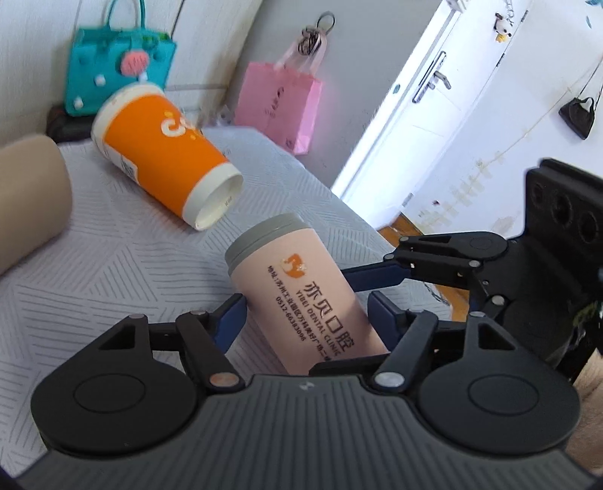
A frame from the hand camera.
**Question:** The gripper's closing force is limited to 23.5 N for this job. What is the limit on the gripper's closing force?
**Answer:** The gripper's closing force is limited to 23.5 N.

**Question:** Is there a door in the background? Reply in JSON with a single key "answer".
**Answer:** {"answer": "yes"}

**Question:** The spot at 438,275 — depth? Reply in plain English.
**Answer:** Relative to the camera, the spot at 438,275 sits at a depth of 168 millimeters.

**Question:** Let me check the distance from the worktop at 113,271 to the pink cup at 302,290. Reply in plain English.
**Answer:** Going straight from the worktop at 113,271 to the pink cup at 302,290 covers 132 millimeters.

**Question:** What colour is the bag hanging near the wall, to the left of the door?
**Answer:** Pink

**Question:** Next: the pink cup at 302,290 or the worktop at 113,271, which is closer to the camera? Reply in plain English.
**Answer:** Between the pink cup at 302,290 and the worktop at 113,271, the lens is nearest to the pink cup.

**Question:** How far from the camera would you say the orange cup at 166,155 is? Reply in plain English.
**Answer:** From the look of it, the orange cup at 166,155 is 189 millimeters from the camera.

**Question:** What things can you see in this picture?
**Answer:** Paper cups, bags, a table, a door and a black gripper

